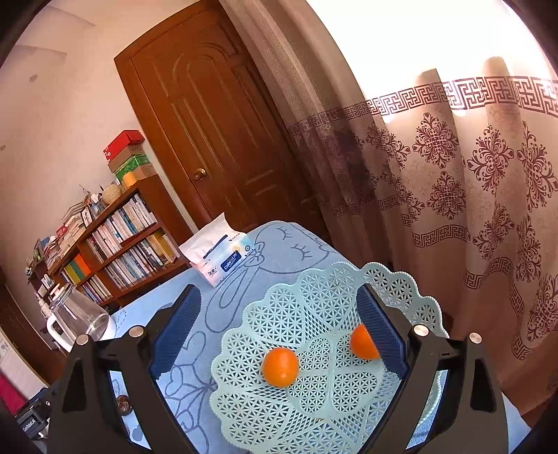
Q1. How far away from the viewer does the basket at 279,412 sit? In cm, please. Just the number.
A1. 15.1

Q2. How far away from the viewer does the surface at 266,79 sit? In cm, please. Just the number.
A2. 81.5

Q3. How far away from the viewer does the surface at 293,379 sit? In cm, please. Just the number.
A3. 17.3

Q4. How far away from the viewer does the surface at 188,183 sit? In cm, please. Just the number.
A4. 124.6

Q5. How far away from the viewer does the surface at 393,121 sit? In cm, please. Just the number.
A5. 41.2

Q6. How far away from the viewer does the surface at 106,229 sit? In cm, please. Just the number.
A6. 112.4

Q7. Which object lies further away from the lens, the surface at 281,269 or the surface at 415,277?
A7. surface at 415,277

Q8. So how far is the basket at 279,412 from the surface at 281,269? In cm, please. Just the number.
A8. 23.8

